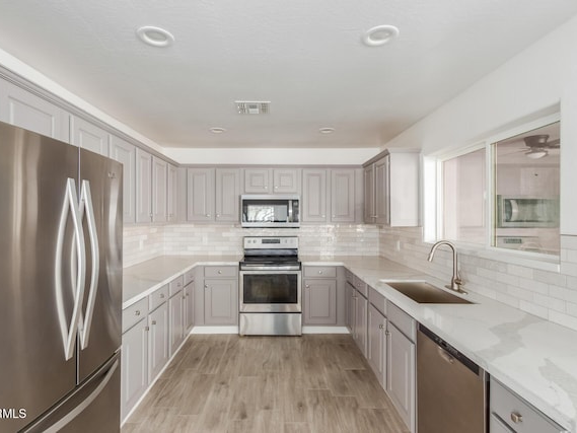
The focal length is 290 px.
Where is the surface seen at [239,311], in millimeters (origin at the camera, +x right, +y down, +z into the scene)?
(-603, 1170, 3585)

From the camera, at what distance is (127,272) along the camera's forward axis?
292 cm

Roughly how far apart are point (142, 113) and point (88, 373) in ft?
7.16

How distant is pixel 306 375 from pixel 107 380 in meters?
1.78

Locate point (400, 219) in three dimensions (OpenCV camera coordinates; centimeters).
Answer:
(112, 3, 301)

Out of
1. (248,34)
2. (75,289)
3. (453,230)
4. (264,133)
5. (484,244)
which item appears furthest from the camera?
(264,133)

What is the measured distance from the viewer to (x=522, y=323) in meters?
1.57

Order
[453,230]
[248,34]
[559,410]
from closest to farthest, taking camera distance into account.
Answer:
1. [559,410]
2. [248,34]
3. [453,230]

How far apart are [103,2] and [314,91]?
4.58 ft

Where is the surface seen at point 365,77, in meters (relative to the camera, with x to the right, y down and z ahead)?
(0.52, -0.94, 2.01)

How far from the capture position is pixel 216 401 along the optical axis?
2.37 m

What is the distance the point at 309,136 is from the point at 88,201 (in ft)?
8.64

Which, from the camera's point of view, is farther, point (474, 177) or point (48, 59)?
point (474, 177)

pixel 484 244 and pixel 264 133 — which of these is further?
pixel 264 133

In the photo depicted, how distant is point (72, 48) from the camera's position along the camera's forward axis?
1.61m

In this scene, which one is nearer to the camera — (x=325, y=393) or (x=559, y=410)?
(x=559, y=410)

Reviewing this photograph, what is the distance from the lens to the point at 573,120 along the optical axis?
57.7 inches

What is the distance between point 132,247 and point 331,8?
303cm

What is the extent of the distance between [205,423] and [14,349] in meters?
1.60

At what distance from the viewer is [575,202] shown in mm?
1468

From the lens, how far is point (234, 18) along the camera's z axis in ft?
4.57

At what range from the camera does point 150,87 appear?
2124 mm

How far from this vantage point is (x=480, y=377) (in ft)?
4.17
